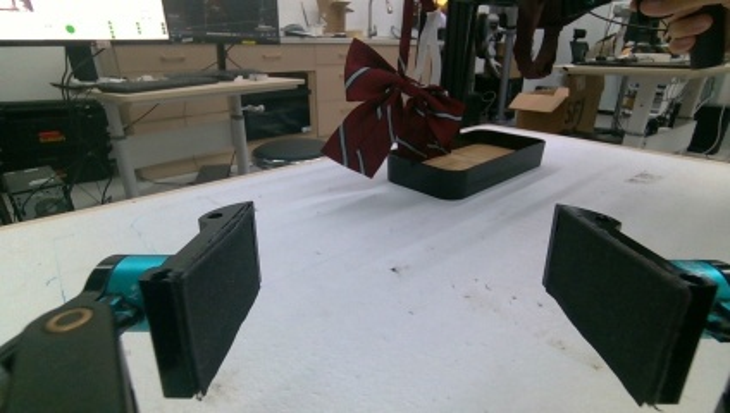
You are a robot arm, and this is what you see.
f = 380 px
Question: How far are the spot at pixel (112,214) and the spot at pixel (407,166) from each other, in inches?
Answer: 10.9 in.

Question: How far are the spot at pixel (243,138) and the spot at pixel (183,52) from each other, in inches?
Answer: 30.3 in.

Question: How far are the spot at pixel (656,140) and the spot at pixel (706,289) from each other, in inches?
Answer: 96.5 in.

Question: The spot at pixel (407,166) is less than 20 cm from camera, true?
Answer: No.

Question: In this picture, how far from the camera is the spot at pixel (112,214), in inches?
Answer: 13.0 in.

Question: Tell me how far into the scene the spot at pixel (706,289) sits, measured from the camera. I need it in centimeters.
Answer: 5.8 cm.

